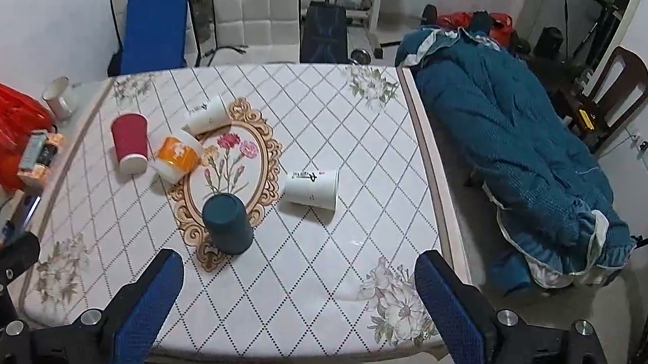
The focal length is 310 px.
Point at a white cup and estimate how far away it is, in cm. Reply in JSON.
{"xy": [306, 187], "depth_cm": 51.4}
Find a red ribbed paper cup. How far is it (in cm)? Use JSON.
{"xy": [129, 129], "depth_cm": 56.9}
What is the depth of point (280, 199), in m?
0.56
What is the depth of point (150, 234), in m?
0.51
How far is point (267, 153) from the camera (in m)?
0.63
